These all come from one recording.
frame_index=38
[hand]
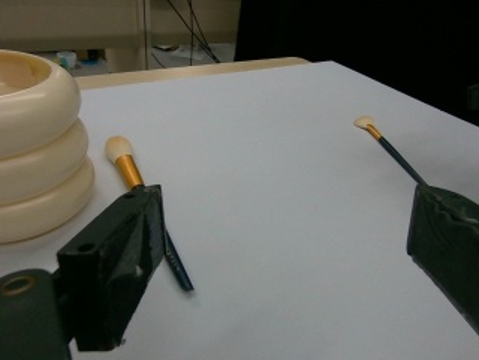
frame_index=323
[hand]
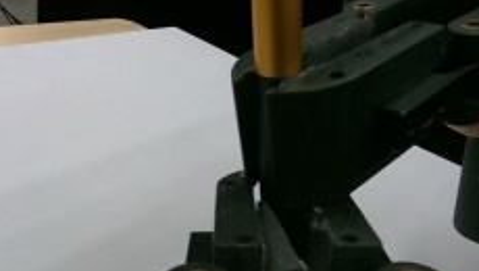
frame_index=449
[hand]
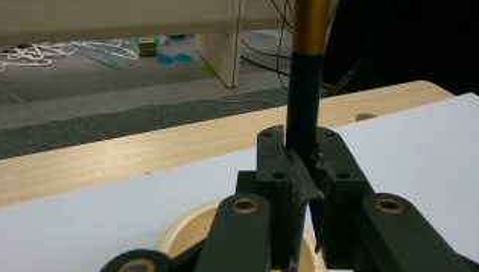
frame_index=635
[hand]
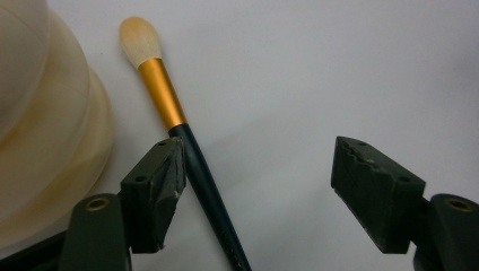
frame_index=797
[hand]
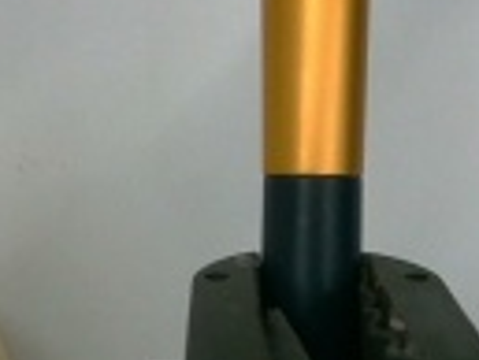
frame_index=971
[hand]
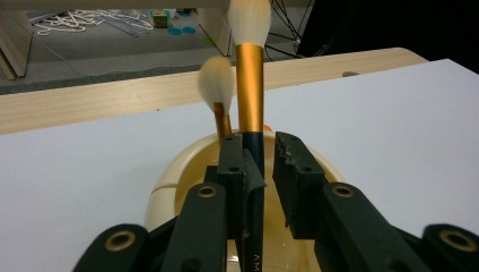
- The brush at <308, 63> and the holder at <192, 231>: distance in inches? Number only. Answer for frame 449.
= 5.6
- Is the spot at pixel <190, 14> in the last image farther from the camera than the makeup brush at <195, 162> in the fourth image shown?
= yes
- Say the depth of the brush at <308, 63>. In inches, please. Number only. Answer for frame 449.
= 3.5
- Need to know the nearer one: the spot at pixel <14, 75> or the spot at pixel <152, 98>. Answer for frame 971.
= spot at pixel <152, 98>
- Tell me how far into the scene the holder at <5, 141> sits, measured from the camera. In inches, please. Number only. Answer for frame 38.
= 7.1
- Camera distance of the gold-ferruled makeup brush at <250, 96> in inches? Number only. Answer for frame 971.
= 4.1
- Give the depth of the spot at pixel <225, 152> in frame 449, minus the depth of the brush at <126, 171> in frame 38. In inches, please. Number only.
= 5.7
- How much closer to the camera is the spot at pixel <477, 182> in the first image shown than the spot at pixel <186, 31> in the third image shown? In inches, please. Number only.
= 48.7
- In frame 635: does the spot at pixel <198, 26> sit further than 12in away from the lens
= no
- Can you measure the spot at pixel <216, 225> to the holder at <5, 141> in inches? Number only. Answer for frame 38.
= 5.7
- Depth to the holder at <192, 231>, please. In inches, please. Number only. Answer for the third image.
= 7.9
